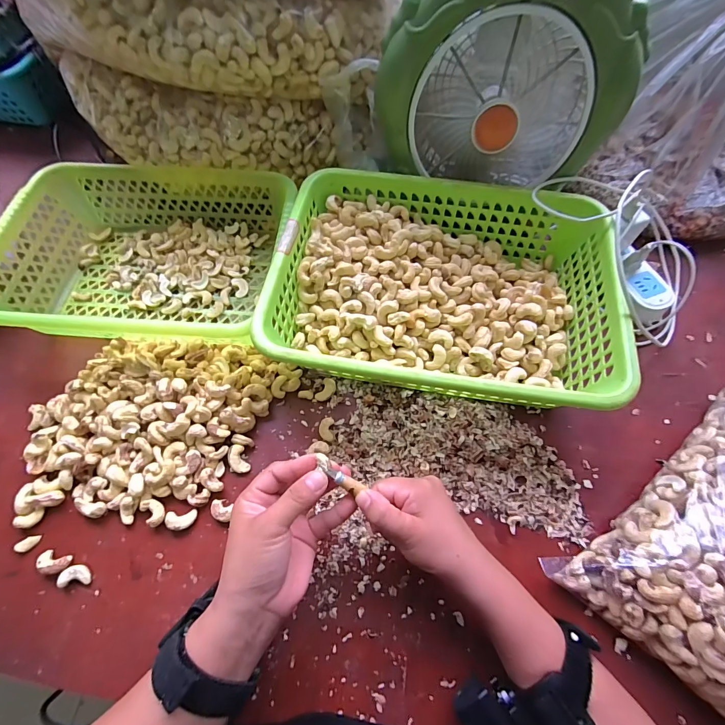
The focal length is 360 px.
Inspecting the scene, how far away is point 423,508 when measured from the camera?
265 mm

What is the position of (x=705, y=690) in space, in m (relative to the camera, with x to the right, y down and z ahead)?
(0.255, 0.243, 0.253)

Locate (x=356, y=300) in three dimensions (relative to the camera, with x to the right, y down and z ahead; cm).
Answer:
(-0.5, -6.6, 38.8)

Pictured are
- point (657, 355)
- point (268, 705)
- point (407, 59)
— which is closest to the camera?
point (268, 705)

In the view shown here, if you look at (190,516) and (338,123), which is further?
(338,123)

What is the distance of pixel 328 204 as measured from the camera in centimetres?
44.4

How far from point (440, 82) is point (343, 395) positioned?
0.427 metres

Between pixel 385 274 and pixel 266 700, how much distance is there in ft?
1.323

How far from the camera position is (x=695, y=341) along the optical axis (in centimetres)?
43.8

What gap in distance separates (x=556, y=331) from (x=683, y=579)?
0.796ft

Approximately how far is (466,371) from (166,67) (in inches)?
18.02

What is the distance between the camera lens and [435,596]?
30.9cm

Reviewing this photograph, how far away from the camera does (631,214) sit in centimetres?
40.5

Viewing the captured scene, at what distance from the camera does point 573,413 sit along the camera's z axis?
390mm

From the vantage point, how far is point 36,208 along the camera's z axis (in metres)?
0.452

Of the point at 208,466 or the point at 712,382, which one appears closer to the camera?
the point at 208,466

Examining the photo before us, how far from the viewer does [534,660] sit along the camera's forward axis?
23.3 centimetres

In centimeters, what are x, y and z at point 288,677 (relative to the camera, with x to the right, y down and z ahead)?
(-6.1, 26.0, 28.4)

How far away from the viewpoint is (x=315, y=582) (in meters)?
0.315

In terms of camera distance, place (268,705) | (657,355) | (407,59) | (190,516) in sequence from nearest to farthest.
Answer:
(268,705) < (190,516) < (407,59) < (657,355)

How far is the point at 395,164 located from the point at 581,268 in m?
0.259

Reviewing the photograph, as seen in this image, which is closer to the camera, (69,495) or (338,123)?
(69,495)

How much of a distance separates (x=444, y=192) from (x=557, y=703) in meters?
0.476
